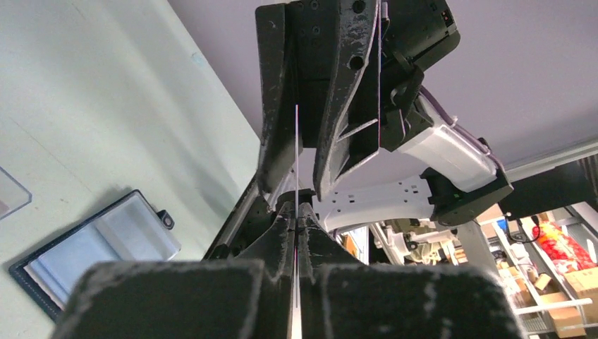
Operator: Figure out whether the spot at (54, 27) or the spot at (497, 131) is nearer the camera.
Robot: the spot at (54, 27)
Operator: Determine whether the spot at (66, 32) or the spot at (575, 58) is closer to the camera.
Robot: the spot at (66, 32)
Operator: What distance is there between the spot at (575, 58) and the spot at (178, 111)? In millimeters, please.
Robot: around 796 millimeters
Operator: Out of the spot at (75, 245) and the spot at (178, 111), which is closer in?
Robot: the spot at (75, 245)
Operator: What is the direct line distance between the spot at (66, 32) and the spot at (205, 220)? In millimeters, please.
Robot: around 329 millimeters
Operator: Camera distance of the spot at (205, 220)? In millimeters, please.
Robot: around 504 millimeters
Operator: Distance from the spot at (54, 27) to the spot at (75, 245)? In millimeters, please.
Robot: around 294 millimeters
